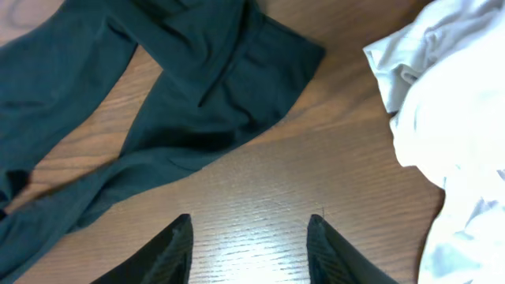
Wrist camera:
Tell the distance of the fingers tips to the dark cloth at [239, 63].
A. 8.0 inches
B. 16.5 inches
A
